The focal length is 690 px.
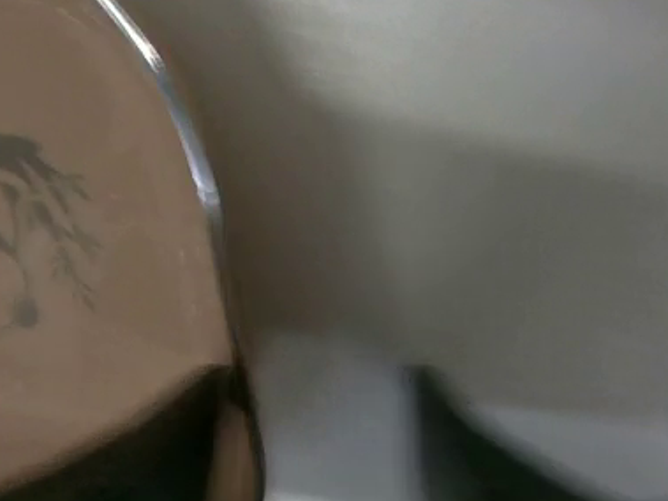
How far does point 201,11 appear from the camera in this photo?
12.0 centimetres

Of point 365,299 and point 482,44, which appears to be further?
point 365,299

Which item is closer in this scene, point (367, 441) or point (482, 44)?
point (482, 44)

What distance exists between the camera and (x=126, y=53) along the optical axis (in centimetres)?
12.4

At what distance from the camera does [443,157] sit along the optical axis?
0.403 ft

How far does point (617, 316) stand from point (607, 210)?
0.072 feet

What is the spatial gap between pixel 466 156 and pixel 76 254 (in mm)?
83

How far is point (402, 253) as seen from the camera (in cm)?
13.3

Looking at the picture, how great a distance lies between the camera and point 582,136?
0.12 m

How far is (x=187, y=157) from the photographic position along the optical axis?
0.13 m

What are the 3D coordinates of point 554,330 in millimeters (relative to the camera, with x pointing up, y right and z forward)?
(-16, 43, 134)

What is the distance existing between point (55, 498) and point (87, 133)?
77 mm

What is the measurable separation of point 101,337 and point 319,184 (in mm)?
65

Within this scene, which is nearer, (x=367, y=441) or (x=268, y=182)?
(x=268, y=182)

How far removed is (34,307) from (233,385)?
1.95 inches

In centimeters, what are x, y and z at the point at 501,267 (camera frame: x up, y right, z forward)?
(-0.3, 3.1, 13.0)

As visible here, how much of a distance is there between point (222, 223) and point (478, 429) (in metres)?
0.06

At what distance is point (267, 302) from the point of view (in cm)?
14.3

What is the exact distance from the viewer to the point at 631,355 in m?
0.13

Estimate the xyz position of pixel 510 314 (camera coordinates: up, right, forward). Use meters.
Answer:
(-0.013, 0.034, 0.134)

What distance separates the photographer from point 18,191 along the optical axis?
14.2cm
